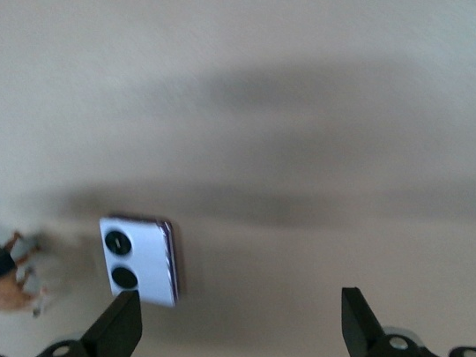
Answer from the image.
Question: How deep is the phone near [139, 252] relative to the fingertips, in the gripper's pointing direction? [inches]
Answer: 6.5 in.

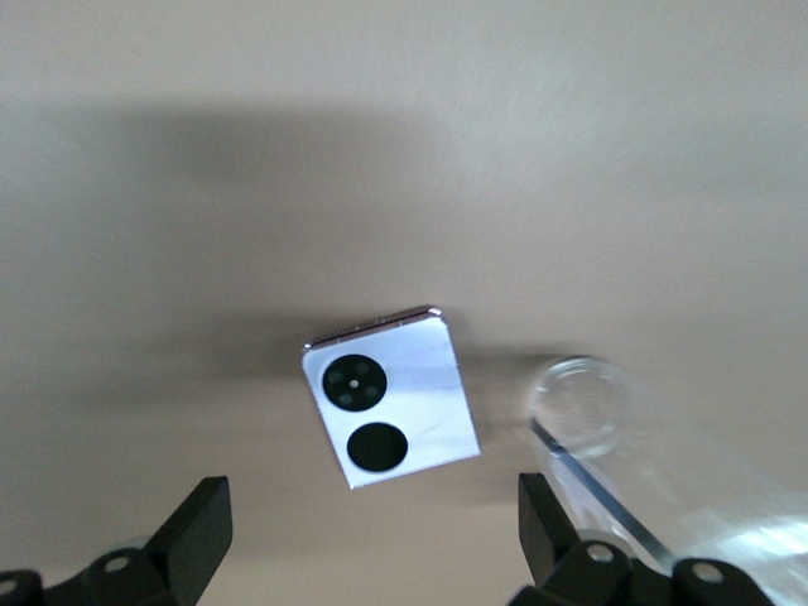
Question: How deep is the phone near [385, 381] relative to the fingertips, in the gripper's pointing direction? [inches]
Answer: 3.4 in.

